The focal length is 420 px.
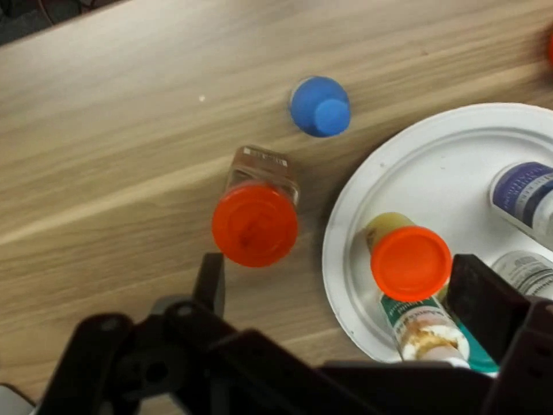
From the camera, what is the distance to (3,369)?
14.34 inches

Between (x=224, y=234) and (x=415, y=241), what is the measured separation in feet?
0.425

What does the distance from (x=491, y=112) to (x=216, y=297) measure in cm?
23.7

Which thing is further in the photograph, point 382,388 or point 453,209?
point 453,209

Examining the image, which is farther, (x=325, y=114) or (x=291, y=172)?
(x=291, y=172)

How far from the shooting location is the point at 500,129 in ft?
0.941

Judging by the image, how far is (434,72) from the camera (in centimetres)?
29.3

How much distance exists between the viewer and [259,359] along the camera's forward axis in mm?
88

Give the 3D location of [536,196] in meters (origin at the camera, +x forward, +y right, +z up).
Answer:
(0.268, 0.161, 0.007)

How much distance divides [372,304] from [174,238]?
0.167m

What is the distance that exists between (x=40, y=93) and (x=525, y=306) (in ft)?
1.024

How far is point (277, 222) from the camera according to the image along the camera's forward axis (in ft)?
0.693

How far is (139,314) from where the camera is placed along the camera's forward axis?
0.349m

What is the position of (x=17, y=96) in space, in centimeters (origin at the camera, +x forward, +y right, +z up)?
(29.3, -18.4, 7.9)

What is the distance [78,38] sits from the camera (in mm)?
282

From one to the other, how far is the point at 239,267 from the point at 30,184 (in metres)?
0.172

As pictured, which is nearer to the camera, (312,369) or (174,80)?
(312,369)

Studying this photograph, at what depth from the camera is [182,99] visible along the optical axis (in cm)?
29.6

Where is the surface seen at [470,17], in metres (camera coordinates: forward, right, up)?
(0.283, 0.127, 0.124)

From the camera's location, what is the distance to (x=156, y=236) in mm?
328

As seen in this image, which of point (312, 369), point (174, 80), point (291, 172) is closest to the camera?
point (312, 369)

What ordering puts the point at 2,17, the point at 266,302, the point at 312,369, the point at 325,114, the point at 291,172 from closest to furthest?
the point at 312,369 < the point at 325,114 < the point at 291,172 < the point at 266,302 < the point at 2,17

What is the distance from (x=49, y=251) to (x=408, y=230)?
0.890 ft
